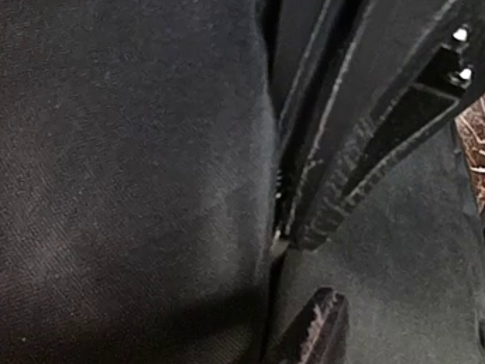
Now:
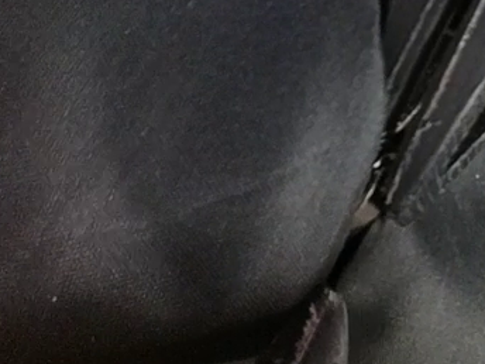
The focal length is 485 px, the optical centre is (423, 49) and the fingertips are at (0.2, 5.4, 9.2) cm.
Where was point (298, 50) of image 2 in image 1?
[200, 105]
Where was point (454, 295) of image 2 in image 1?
[390, 305]
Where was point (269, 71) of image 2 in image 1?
[178, 126]
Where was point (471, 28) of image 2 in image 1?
[343, 73]
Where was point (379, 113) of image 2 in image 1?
[275, 153]
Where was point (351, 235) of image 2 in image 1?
[273, 263]
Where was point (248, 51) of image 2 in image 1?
[159, 111]
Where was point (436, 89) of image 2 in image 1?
[317, 131]
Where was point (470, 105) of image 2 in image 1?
[349, 143]
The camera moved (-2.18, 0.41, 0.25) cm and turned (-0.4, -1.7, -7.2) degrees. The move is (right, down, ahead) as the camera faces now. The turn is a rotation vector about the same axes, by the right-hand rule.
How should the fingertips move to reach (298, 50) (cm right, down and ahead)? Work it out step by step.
Match in image 1: (200, 105)
Lens distortion: too large to triangulate
Depth: about 9.4 cm
Right of the camera = (x - centre x) * depth / focal length = (298 - 423) * 9.4 / 485 = -2.4 cm
Down from the camera = (y - centre y) * depth / focal length = (50 - 49) * 9.4 / 485 = 0.0 cm
Offset = (right, down, depth) - fingertips = (-2.4, 0.0, 9.4) - (0.2, 5.4, 9.2) = (-2.6, -5.4, 0.2) cm
Between the fingers? no
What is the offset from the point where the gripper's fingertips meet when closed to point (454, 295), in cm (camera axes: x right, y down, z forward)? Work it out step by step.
Match in image 1: (390, 305)
Lens distortion: too large to triangulate
Depth: about 12.3 cm
Right of the camera: about 0.9 cm
Down from the camera: about 6.8 cm
Offset = (right, down, depth) - fingertips = (0.9, 6.8, 12.3) - (0.2, 5.4, 9.2) = (0.7, 1.4, 3.1) cm
Between the fingers? no
